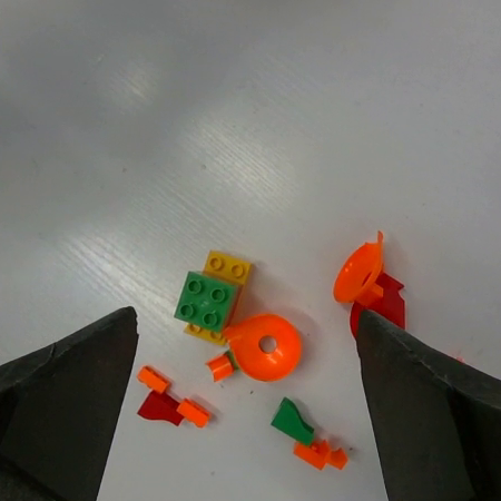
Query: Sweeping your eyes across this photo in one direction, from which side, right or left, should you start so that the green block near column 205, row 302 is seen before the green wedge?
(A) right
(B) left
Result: (B) left
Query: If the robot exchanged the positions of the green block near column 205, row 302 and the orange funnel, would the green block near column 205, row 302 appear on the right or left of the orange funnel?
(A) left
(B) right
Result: (B) right
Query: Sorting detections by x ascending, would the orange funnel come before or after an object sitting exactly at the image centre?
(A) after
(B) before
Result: (A) after
